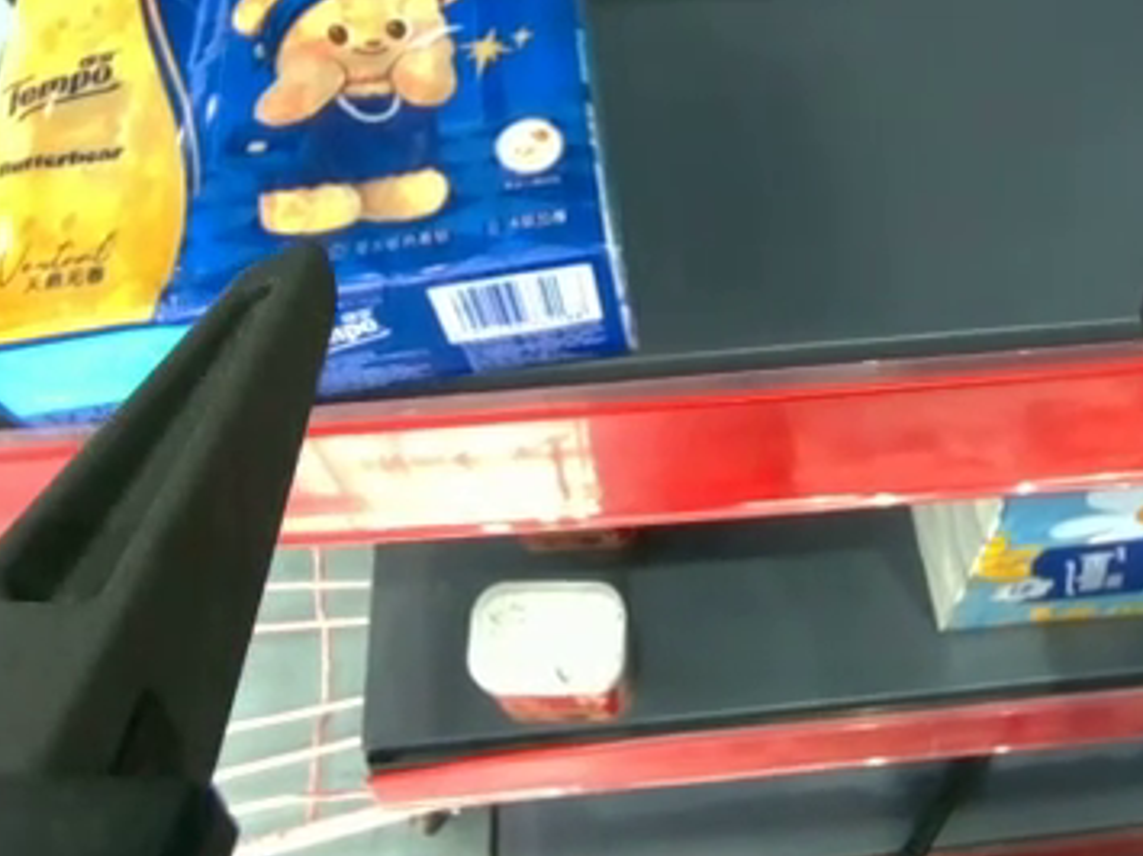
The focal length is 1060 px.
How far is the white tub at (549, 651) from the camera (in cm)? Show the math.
Actual size ≈ 8.7 cm
Opposite edges: (468, 651), (626, 651)
Size in pixels = 626 − 468 = 158 px
Distance from the camera = focal length × actual size ÷ size in pixels = 1060 × 8.7 ÷ 158 = 58.4 cm
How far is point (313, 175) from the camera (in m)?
0.257
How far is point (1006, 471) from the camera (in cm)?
31.1
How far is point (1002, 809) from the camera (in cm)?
102.7
